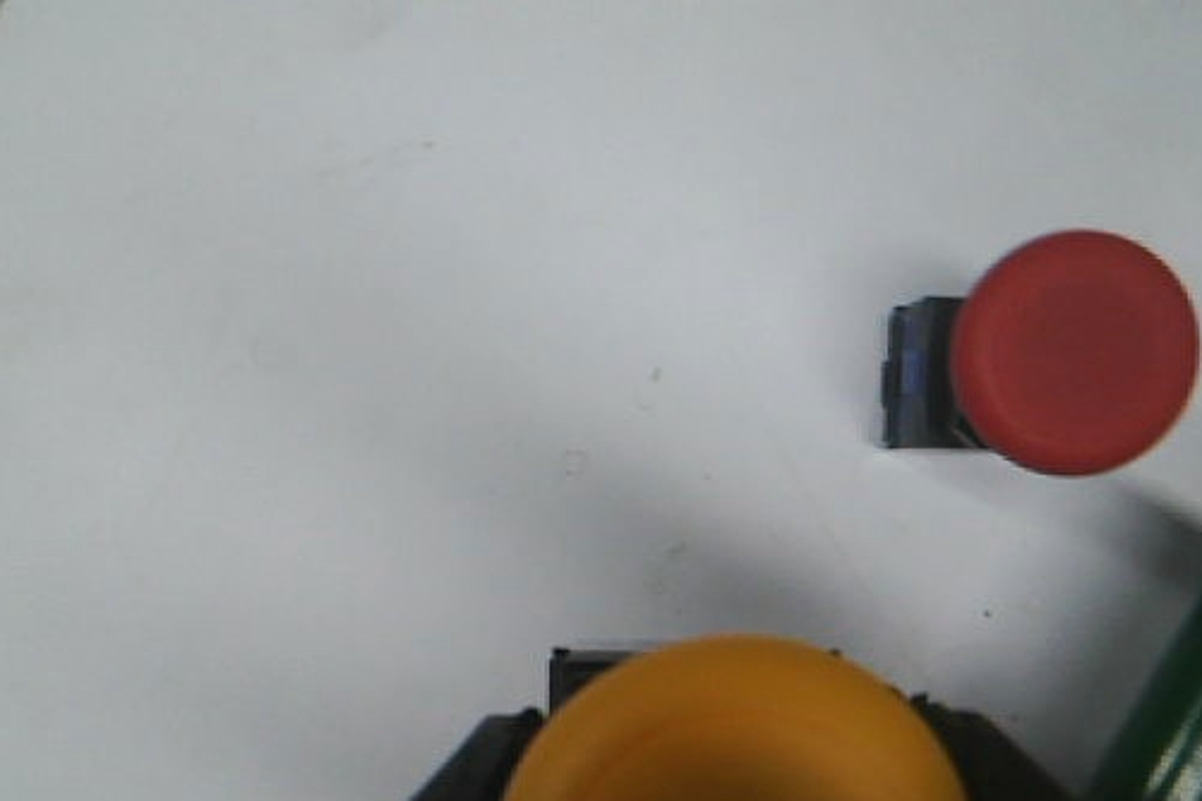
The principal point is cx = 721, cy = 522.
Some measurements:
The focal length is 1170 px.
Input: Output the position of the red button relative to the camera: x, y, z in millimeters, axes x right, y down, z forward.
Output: (53, -26, 180)
